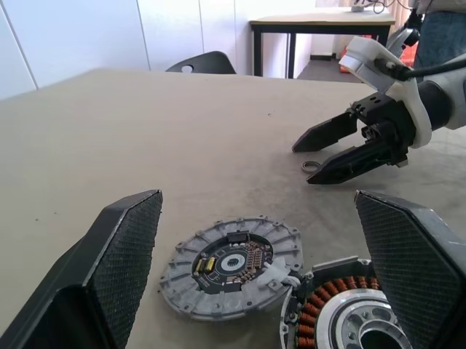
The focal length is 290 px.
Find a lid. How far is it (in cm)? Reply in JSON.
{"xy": [209, 283], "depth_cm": 16.7}
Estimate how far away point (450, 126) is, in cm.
26.0
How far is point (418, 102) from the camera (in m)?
0.229
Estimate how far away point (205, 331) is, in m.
0.165
